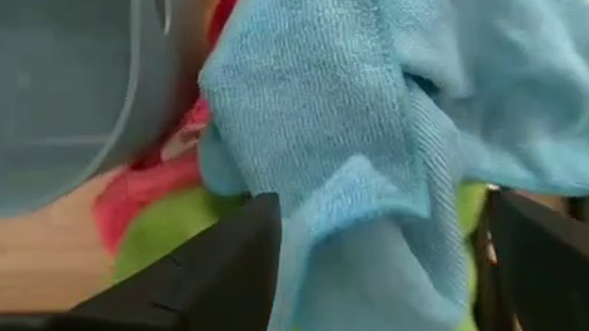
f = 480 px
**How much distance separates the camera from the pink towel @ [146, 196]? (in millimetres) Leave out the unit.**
242

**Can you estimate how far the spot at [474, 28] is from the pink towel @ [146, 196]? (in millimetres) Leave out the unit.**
170

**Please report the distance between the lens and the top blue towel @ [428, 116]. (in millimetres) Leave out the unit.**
178

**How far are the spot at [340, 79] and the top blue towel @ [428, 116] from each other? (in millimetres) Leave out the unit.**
36

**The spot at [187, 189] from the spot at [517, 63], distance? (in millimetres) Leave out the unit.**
161

